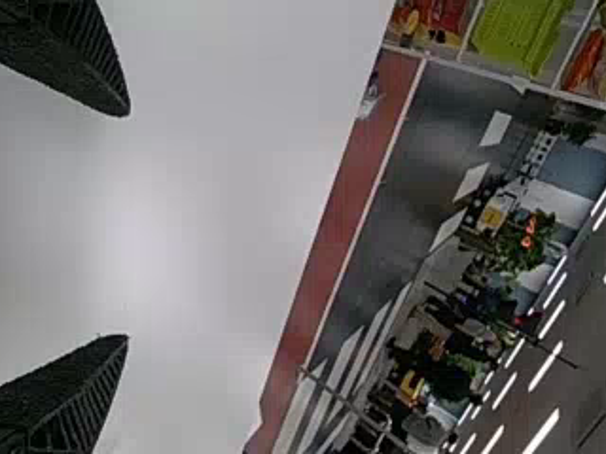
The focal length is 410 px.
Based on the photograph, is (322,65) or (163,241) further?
(322,65)

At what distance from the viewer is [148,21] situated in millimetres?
226

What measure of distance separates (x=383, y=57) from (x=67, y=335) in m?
2.302

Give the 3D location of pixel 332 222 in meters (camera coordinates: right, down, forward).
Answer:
(0.196, -0.032, 2.769)

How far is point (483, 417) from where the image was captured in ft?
26.057

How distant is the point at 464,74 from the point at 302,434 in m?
4.213

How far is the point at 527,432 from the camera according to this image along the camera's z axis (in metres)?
6.054

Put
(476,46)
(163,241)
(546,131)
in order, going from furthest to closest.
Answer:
(546,131) → (476,46) → (163,241)

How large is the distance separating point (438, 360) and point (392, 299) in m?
2.371

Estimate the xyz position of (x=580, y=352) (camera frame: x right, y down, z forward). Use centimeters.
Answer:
(399.7, 181.6, 593.2)

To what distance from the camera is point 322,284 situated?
3.153m

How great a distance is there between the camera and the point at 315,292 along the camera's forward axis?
10.202 ft

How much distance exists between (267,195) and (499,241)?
8.434m

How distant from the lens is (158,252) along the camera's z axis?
1.046 ft

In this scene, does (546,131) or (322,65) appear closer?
(322,65)

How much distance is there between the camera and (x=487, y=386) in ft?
26.408

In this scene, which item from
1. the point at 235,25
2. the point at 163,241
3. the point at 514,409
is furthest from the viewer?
the point at 514,409

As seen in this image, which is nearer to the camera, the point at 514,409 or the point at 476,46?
the point at 476,46

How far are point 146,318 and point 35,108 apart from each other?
0.200m

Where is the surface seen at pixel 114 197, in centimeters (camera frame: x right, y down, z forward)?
(-12.2, -1.9, 26.2)

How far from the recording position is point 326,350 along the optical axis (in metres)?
3.987

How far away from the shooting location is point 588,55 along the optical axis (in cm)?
107.4

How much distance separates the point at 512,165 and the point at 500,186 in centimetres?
50.7
